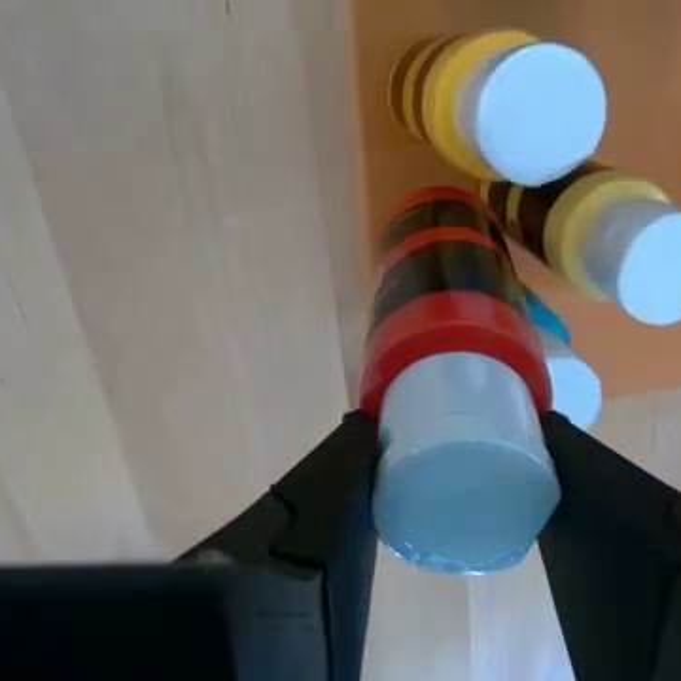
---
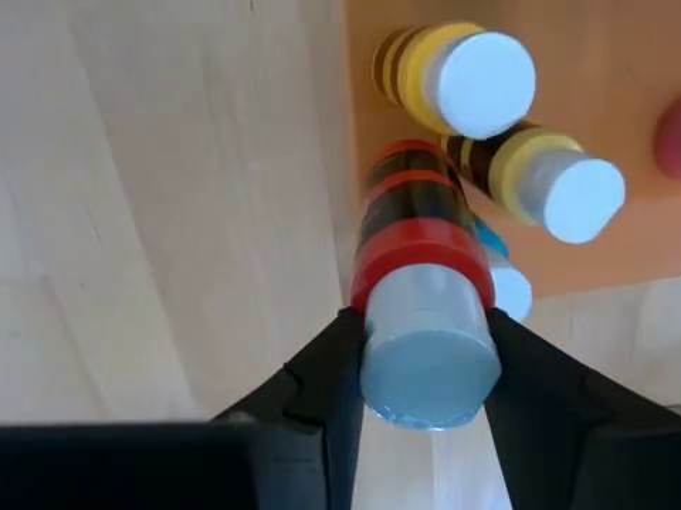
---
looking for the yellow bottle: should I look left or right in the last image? right
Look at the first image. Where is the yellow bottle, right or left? right
